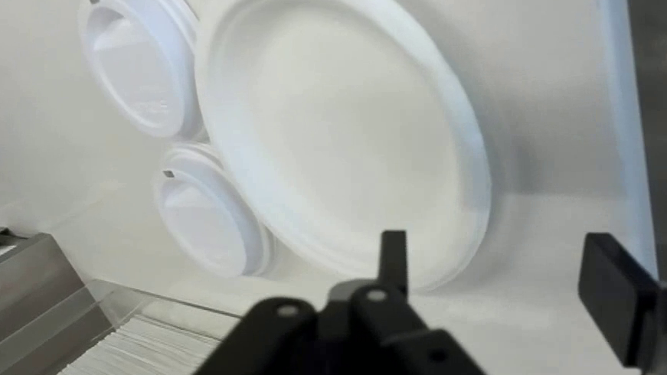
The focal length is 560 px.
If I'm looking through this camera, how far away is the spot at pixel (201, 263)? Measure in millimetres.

359 mm.

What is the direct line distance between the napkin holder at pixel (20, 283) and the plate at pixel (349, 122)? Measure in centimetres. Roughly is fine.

46 cm.

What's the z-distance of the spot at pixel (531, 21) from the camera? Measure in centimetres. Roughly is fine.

17 cm.

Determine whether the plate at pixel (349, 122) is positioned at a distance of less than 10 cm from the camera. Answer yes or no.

No.

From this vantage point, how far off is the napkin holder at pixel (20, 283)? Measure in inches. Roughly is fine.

22 in.

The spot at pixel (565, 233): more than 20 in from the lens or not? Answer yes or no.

No.

